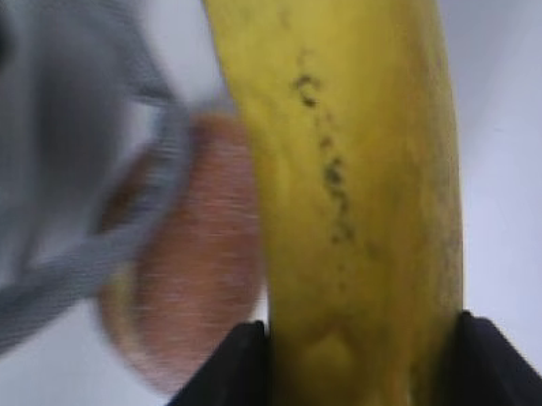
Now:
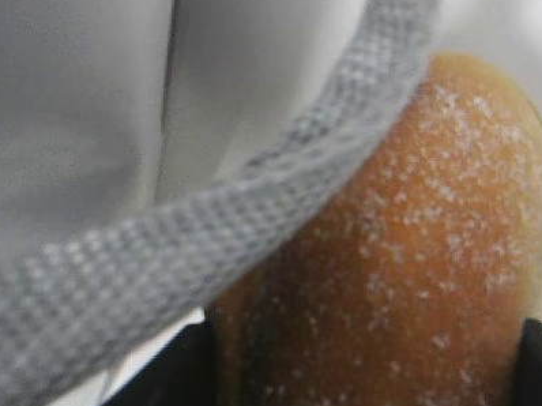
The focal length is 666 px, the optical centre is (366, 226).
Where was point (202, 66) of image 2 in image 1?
[82, 113]
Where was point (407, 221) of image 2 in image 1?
[210, 202]
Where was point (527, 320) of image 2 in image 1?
on the gripper
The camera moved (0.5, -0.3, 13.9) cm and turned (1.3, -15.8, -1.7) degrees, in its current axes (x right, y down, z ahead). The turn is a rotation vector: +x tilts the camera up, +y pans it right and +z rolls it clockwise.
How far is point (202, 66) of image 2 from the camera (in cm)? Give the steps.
In image 1: (82, 113)
Lens distortion: small
Corrected for the turn = (82, 113) rotated by (-1.3, 15.8, 1.7) degrees = (284, 131)
Disparity in x = 284 − 202 = 82 px
Pixels from centre = 284 − 366 = -82 px
Depth = (focal length × move right − pixels from centre × move ahead) / disparity = (666 × 0.5 − (-82) × 13.9) / 82 = (333 − (-1139.8)) / 82 = 1472.8 / 82 = 18.0 cm
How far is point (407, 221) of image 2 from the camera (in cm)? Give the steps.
In image 1: (210, 202)
Lens distortion: small
Corrected for the turn = (210, 202) rotated by (-1.3, 15.8, 1.7) degrees = (397, 216)
Disparity in x = 397 − 407 = -10 px
Pixels from centre = 397 − 366 = 31 px
Depth = (focal length × move right − pixels from centre × move ahead) / disparity = (666 × 0.5 − 31 × 13.9) / (-10) = (333 − 430.9) / (-10) = -97.9 / (-10) = 9.8 cm
